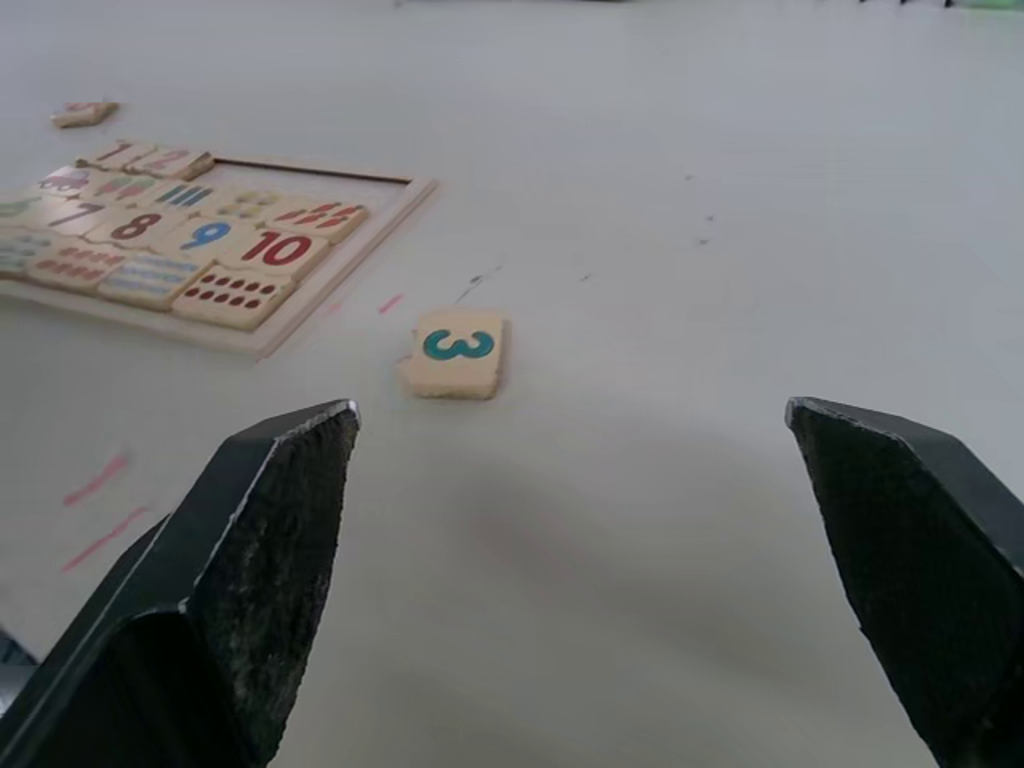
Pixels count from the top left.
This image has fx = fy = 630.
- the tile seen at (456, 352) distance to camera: 19 cm
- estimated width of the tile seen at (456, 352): 3 cm
